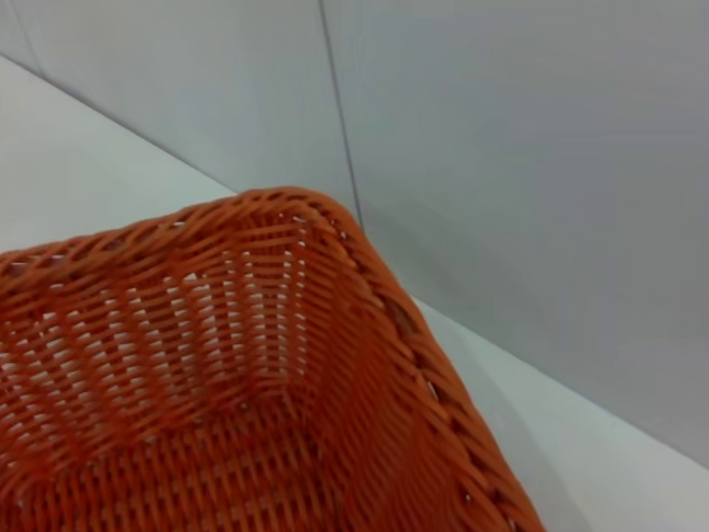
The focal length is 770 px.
What's the z-distance of point 48,439 from the camera?
1. 32 cm
2. 16 cm
-> 1. 32 cm
What's the z-distance of point 150,276 from the camera?
1. 66 cm
2. 14 cm
3. 6 cm
4. 30 cm
-> 4. 30 cm
What's the z-distance of point 507,448 from the camera?
1. 31 cm
2. 121 cm
3. 49 cm
4. 77 cm
-> 1. 31 cm
What's the z-distance of point 32,27 from the camera?
1. 60 cm
2. 29 cm
3. 121 cm
4. 14 cm
-> 1. 60 cm
What's the z-distance of point 280,208 from the camera?
1. 124 cm
2. 15 cm
3. 61 cm
4. 30 cm
-> 4. 30 cm
What's the z-distance of point 625,410 from the camera?
1. 46 cm
2. 31 cm
-> 2. 31 cm
At what distance from the camera does point 444,254 appear?
1. 34 cm
2. 21 cm
-> 1. 34 cm
